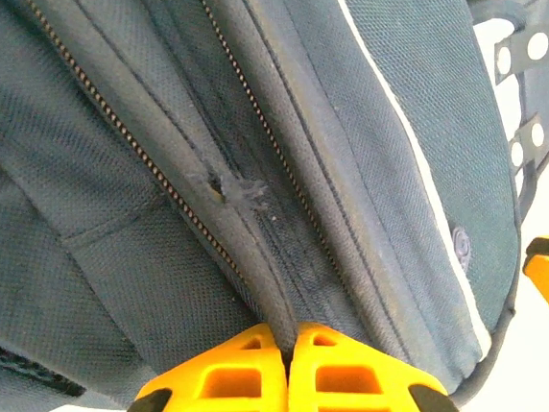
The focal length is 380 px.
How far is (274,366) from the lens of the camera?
0.230 feet

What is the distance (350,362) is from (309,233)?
0.03m

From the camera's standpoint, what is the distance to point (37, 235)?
8.3 cm

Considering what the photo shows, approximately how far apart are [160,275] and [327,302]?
42mm

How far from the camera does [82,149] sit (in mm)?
78

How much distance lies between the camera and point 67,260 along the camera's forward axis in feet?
0.28

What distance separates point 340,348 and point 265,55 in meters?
0.06

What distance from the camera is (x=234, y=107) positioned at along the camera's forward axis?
0.266 feet

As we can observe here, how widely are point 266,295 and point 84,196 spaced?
44 mm

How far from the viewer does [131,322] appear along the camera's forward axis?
8.9 cm

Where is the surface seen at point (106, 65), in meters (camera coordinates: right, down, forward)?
(-0.030, -0.025, 0.068)

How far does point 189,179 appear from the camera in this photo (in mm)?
74

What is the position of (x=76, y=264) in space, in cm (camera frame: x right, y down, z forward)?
(-4.5, 1.3, 8.6)

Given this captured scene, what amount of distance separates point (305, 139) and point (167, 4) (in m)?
0.04

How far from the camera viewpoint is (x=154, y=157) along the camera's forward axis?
7.4 cm

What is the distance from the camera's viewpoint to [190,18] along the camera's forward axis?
0.247 feet

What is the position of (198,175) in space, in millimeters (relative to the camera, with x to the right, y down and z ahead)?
(-15, -6, 74)

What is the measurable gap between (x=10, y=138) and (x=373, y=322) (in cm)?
9.3
